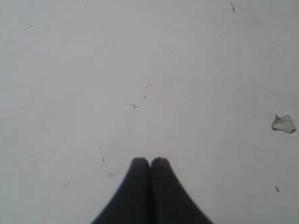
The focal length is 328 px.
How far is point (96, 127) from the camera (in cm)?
31.5
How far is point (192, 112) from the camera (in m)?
0.33
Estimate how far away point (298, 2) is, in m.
0.47
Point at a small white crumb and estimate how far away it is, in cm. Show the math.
Pixel: (284, 124)
Edge pixels: (271, 124), (293, 124)
Size in the image = 293 - 271 = 22 px
Actual size ≈ 2.0 cm
Depth = focal length · actual size / size in the image = 328 · 2.0 / 22 = 29.8 cm
